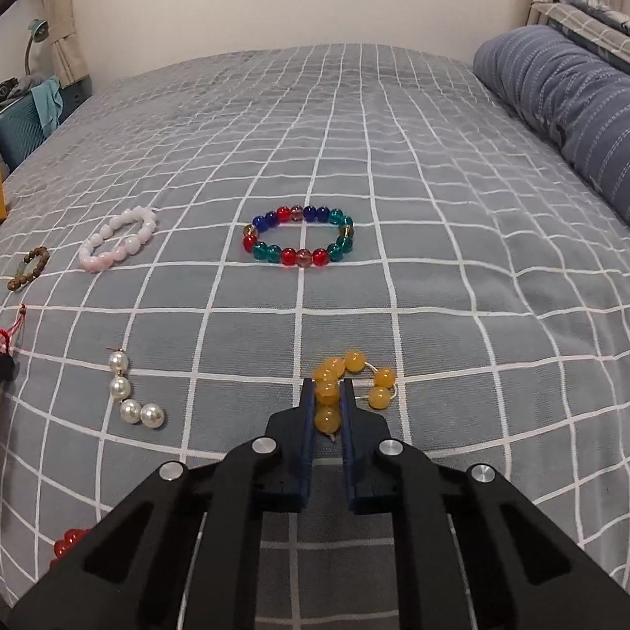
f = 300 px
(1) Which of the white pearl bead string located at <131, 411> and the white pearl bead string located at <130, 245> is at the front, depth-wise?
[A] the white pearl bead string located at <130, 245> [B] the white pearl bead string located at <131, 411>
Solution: [B] the white pearl bead string located at <131, 411>
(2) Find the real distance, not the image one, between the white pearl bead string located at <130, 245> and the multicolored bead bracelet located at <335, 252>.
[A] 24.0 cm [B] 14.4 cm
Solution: [B] 14.4 cm
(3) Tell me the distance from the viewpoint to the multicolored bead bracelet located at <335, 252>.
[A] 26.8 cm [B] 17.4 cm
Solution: [B] 17.4 cm
